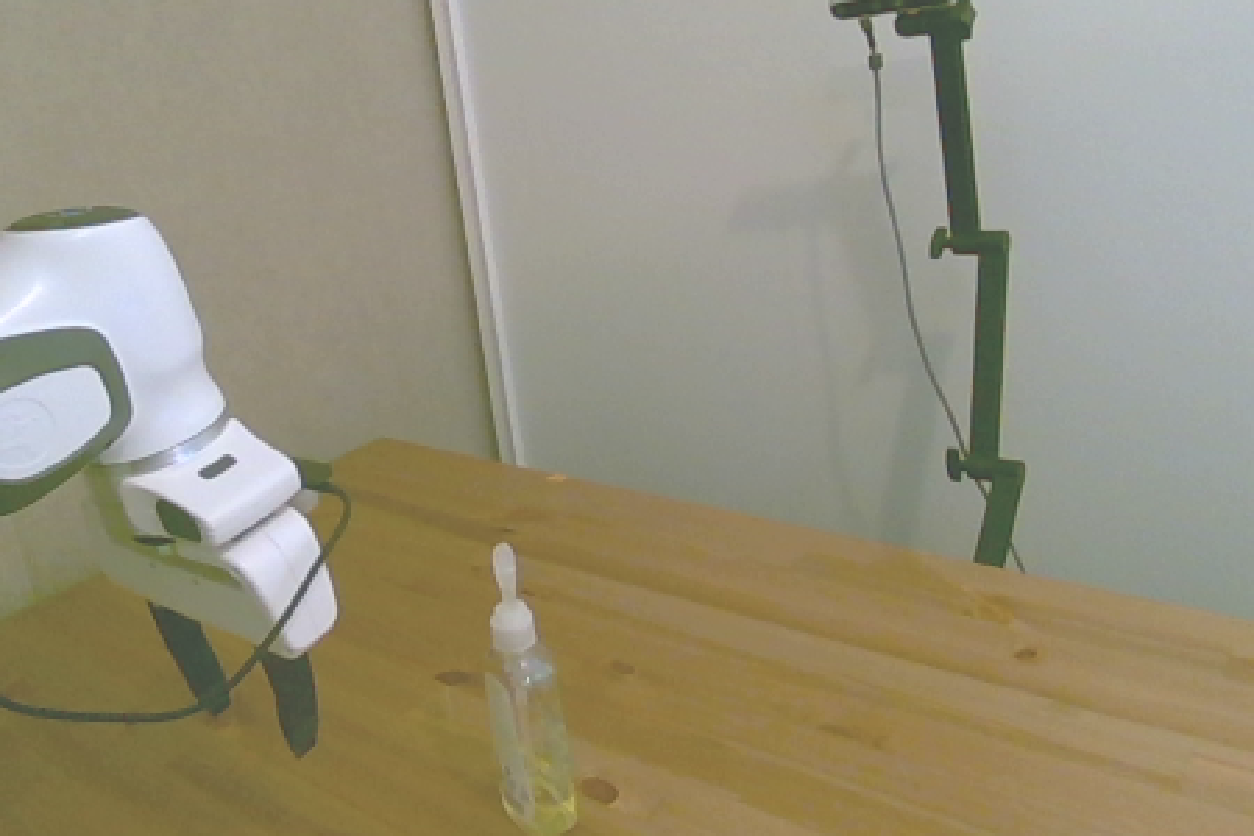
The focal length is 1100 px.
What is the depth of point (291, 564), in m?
0.60
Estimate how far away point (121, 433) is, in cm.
56.4
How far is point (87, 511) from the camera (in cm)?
69.6
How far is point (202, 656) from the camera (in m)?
0.72
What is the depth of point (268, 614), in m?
0.60
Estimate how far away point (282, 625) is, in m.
0.60
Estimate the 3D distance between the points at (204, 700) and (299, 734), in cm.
9.0
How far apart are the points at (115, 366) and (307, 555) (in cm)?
14.6
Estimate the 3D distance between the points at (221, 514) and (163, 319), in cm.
10.8
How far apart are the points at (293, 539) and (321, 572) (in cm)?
2.7
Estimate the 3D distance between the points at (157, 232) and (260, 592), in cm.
20.2
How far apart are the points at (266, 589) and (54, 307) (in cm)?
18.2
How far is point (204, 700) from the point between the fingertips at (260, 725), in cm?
4.3
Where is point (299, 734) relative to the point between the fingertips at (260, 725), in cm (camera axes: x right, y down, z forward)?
3.4, -0.9, -3.9
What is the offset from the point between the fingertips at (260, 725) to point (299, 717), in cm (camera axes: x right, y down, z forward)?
3.5, -2.1, -4.3
